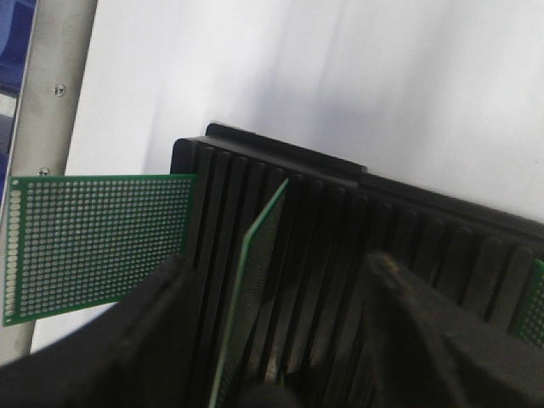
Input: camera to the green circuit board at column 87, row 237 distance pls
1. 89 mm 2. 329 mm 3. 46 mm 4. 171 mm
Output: 4
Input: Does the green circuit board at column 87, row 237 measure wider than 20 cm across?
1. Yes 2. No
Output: 2
